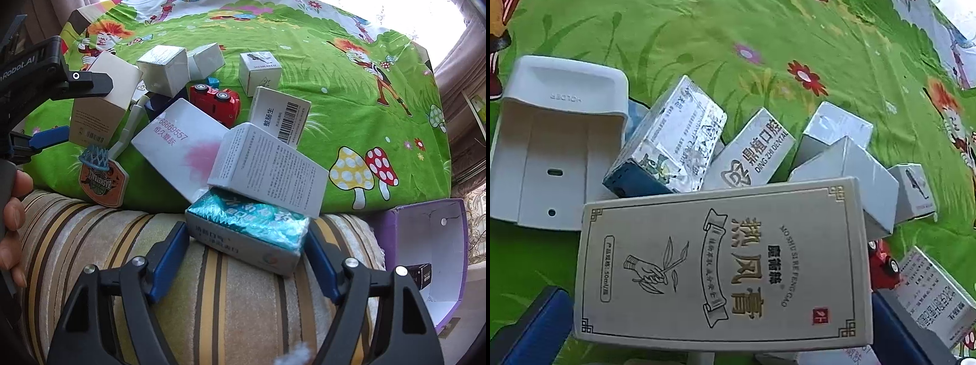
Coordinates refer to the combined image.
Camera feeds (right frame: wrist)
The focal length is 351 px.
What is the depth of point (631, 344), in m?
0.096
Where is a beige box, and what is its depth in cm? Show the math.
Position in the image: (723, 266)
Endpoints: (714, 191), (724, 351)
Size in the image = √((724 − 714)² + (351 − 191)²) = 160 px
True size ≈ 4.7 cm
Depth = focal length × true size ÷ size in the image = 351 × 4.7 ÷ 160 = 10.3 cm
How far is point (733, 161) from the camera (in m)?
0.187
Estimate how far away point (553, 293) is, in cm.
9.6
